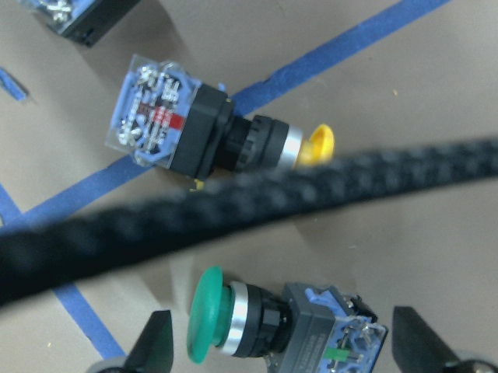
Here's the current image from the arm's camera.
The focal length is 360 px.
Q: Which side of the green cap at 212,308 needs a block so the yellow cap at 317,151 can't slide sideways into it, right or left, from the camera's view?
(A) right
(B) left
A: (A) right
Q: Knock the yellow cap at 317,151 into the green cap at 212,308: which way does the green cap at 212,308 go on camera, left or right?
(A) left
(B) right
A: (A) left
